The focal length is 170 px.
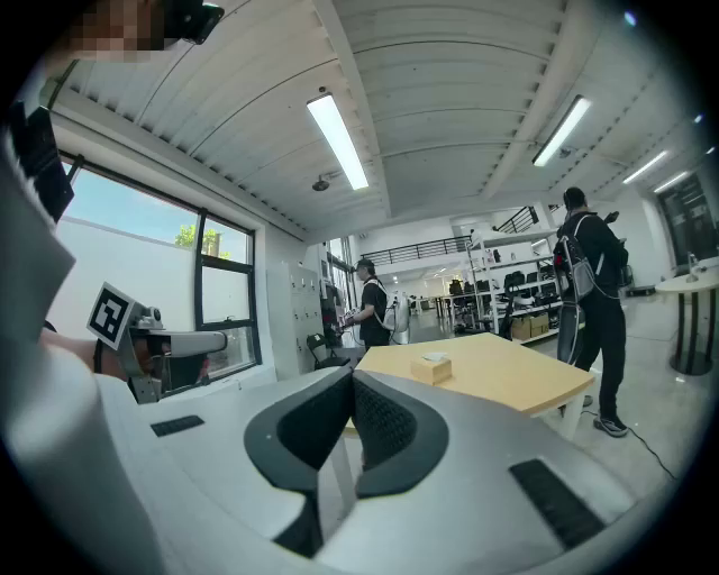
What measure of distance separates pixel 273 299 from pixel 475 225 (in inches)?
271.84

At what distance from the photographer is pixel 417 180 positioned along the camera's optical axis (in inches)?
88.29

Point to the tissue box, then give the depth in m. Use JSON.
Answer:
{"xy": [433, 367], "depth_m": 0.610}

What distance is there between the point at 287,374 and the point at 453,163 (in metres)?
3.729

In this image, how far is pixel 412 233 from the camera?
204.81 inches

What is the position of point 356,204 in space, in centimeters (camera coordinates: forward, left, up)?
(276.9, 1.2, 140.7)

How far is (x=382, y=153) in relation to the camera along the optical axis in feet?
5.401

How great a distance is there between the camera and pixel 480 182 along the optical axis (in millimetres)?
2235

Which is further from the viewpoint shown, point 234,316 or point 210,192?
point 234,316

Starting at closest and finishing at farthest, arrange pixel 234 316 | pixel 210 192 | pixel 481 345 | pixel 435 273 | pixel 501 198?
1. pixel 481 345
2. pixel 210 192
3. pixel 234 316
4. pixel 501 198
5. pixel 435 273

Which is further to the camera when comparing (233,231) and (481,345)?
(233,231)

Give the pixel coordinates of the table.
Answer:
(506, 384)

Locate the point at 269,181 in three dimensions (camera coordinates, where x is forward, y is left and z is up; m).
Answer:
(1.860, 1.147, 1.366)

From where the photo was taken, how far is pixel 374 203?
2.798 metres

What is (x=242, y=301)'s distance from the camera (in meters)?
2.186

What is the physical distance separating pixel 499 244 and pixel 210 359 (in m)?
4.672

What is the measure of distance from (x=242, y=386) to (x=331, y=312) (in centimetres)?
226.2

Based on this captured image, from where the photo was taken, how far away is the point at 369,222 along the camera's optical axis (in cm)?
308.9

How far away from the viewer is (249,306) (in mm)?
2275
